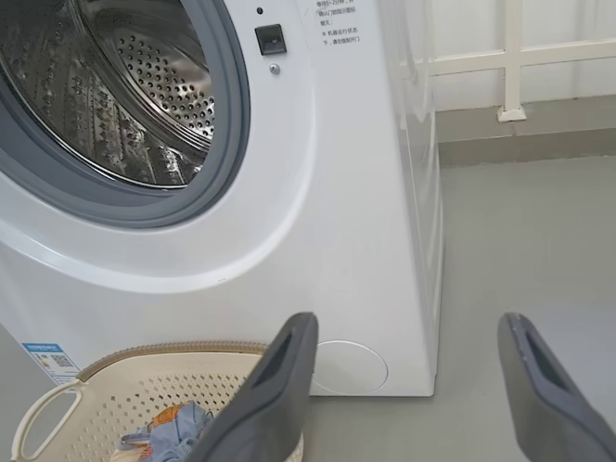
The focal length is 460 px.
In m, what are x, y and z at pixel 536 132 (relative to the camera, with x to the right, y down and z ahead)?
(0.544, -0.237, 1.025)

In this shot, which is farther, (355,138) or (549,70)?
(549,70)

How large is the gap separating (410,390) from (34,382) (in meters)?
0.633

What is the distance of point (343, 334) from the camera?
1.715 ft

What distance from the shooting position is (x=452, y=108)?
47.10 inches

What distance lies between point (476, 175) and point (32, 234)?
88.7 centimetres

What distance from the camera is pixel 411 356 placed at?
1.687 ft

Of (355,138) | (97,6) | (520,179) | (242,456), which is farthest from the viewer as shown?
(520,179)

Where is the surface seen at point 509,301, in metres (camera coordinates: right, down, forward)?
(0.320, 0.112, 0.681)

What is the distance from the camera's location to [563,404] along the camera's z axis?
0.225 feet

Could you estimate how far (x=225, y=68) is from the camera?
0.403m

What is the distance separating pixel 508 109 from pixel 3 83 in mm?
989

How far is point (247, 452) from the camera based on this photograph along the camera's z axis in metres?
0.069

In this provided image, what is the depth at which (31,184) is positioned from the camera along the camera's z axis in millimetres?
542

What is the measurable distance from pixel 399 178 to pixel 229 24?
7.25 inches

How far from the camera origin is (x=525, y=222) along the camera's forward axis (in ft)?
2.807

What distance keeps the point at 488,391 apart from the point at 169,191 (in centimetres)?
45.0

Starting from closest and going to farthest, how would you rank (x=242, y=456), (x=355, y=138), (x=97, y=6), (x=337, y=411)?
(x=242, y=456) < (x=355, y=138) < (x=337, y=411) < (x=97, y=6)

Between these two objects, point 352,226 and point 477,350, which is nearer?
point 352,226

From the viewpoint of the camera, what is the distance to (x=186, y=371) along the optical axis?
1.982 ft

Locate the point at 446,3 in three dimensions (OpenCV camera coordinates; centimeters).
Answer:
(32.1, -52.8, 103.9)

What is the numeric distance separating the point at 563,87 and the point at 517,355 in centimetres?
127.8
